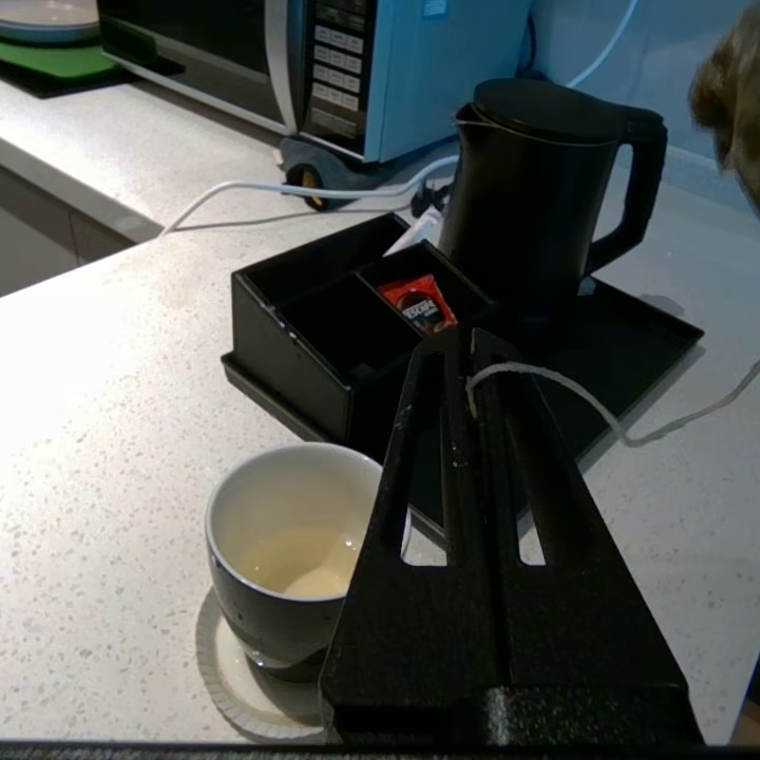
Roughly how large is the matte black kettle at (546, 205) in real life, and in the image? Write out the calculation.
Real span ≈ 17.7 cm
Endpoints: (524, 316), (570, 88)
Span in pixels = √((570 − 524)² + (316 − 88)²) = 233 px
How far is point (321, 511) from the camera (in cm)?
36.0
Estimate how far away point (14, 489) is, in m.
0.418
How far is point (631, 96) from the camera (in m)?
0.929
